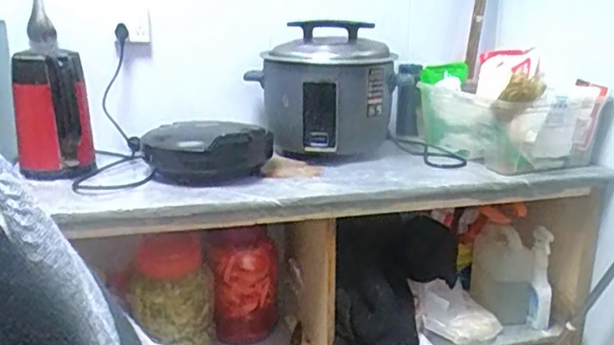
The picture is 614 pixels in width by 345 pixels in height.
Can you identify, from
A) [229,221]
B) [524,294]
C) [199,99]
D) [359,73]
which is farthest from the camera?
[199,99]

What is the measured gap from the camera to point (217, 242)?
4.263 ft

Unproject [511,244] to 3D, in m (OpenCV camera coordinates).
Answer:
(0.494, 0.174, 1.397)

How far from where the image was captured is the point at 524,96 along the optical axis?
113.7 cm

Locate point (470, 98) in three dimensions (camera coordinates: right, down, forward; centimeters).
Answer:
(35.6, -16.0, 125.7)

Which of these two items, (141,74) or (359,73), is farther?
(141,74)

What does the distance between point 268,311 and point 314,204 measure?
0.34 metres

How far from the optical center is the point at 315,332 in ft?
4.42

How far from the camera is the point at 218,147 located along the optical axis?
1150mm

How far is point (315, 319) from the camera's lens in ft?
4.38

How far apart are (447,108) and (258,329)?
0.68 meters

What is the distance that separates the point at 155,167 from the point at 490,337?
0.85 metres

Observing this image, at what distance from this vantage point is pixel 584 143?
49.96 inches

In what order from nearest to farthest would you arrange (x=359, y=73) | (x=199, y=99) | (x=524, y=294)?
1. (x=359, y=73)
2. (x=524, y=294)
3. (x=199, y=99)

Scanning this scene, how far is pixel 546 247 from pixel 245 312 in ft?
2.33

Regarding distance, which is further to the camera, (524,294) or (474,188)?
(524,294)

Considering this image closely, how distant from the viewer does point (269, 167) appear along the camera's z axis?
129.9cm

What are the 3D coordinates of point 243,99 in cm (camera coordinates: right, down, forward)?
(-16.4, -18.8, 148.9)

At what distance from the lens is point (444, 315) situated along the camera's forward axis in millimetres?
1348

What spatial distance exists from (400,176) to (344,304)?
0.30m

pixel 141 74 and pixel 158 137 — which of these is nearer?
pixel 158 137

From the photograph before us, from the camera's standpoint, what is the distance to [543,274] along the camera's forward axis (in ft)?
4.46

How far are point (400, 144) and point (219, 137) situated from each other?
1.749ft
